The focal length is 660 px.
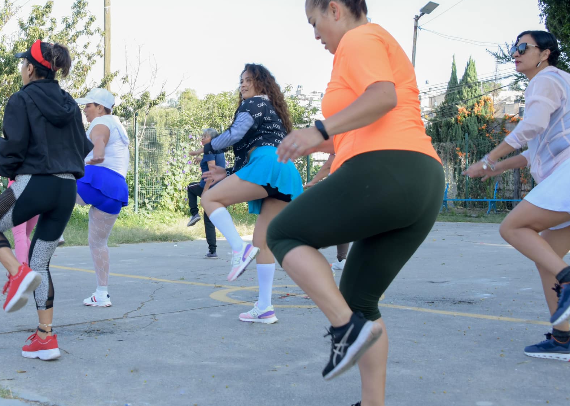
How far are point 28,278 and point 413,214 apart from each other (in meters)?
2.04

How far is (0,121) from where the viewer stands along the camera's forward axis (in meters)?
14.2

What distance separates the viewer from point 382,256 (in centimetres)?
248

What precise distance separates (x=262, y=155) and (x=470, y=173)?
1.44 meters

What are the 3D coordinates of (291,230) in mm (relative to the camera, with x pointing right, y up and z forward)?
(24, -97, 2363)

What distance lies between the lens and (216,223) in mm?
4770

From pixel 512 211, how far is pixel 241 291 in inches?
113

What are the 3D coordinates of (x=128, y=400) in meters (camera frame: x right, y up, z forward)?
(-0.67, -0.85, 2.81)

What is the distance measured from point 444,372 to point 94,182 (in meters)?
2.92

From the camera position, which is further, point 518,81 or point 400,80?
point 518,81

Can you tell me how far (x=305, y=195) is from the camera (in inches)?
93.6

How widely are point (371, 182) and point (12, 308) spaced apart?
81.2 inches

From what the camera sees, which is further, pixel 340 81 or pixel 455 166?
pixel 455 166

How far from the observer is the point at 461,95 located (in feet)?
129

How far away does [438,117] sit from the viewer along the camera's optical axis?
38219 mm

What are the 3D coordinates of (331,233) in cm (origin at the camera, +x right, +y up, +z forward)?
(16, -11, 232)

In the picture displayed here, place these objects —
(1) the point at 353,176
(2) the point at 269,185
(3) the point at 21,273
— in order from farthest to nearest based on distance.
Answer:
1. (2) the point at 269,185
2. (3) the point at 21,273
3. (1) the point at 353,176

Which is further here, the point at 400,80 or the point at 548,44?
the point at 548,44

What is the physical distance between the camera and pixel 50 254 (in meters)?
3.74

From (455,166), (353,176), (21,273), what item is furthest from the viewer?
(455,166)

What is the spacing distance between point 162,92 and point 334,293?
1680cm

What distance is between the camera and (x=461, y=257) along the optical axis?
28.7 ft

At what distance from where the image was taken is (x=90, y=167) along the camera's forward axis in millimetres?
4997
